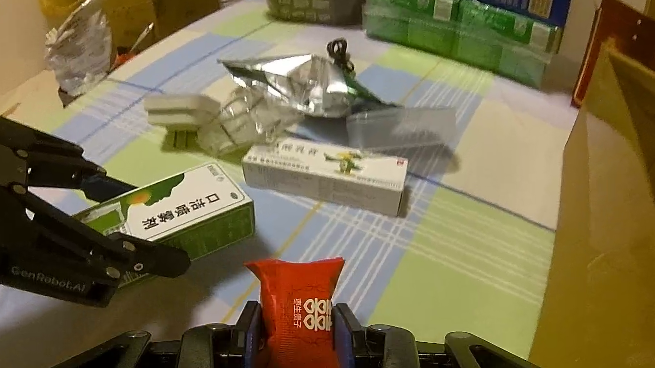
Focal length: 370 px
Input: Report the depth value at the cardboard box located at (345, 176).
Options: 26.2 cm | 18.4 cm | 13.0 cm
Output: 26.2 cm
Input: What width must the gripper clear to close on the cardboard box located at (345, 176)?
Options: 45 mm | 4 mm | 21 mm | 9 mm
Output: 45 mm
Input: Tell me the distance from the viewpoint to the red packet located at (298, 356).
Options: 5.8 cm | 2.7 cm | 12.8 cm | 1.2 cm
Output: 12.8 cm
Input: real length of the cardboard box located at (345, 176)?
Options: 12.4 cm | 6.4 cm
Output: 12.4 cm
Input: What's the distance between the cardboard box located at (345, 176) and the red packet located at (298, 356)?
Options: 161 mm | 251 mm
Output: 161 mm
